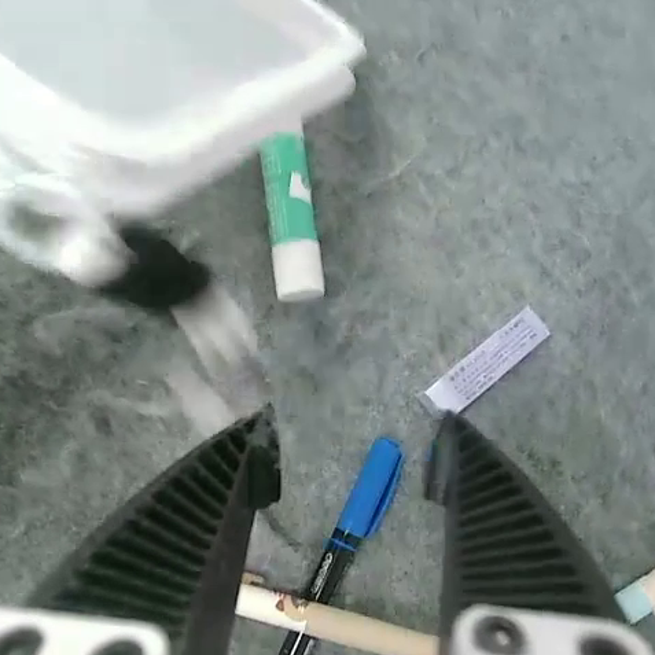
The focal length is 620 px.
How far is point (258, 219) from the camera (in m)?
0.269
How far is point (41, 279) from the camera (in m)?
0.253
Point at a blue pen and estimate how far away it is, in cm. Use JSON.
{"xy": [363, 501], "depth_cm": 24.2}
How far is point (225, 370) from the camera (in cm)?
25.4
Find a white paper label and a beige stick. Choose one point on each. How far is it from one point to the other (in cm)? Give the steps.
White paper label: pixel (485, 360), depth ≈ 26.6 cm
Beige stick: pixel (338, 629), depth ≈ 22.0 cm
Offset across the image ≈ 11.3 cm
Depth offset = 26.6 − 22.0 = 4.6 cm
Straight-line distance = √(offset across the image² + depth offset²) = √(11.3² + 4.6²) = 12.2 cm
